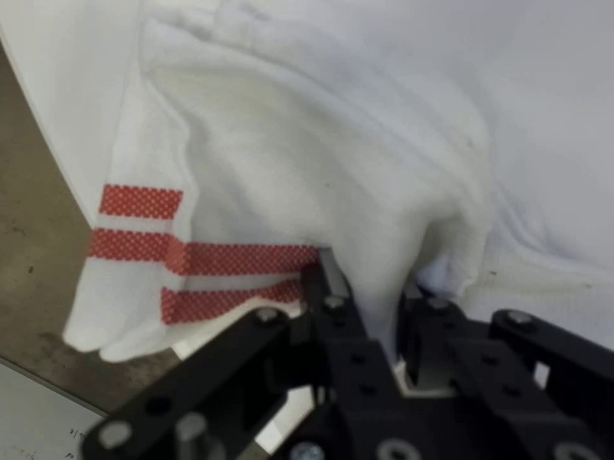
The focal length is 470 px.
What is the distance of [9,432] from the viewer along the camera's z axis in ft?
3.99

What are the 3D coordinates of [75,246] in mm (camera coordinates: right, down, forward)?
(-579, 41, 1135)

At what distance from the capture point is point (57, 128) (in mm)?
166

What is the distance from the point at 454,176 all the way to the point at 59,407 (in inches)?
60.27

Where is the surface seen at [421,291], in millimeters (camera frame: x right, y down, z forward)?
(37, 20, 155)

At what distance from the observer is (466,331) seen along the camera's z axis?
0.401ft

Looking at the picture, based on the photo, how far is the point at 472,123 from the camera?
0.15 meters

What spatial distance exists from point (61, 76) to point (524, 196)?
16.6 centimetres

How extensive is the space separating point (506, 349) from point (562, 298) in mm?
85

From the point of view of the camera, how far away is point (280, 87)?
0.478 ft

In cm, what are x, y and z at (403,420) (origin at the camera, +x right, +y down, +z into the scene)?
(1.6, 3.2, 8.1)

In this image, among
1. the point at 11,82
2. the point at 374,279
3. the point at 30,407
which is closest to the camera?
the point at 374,279

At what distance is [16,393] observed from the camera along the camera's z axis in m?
1.30

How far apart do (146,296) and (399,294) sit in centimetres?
8.8

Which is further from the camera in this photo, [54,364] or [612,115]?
[54,364]

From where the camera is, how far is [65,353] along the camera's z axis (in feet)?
4.36

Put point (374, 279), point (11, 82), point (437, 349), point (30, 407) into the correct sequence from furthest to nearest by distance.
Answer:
point (30, 407) > point (11, 82) > point (374, 279) > point (437, 349)

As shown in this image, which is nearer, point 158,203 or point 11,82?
point 158,203

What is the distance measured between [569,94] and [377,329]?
9.7 centimetres

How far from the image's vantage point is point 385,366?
97 mm

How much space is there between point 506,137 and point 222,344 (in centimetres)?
11.6

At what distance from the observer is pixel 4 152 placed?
1.01 metres

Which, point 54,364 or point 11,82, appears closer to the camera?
point 11,82
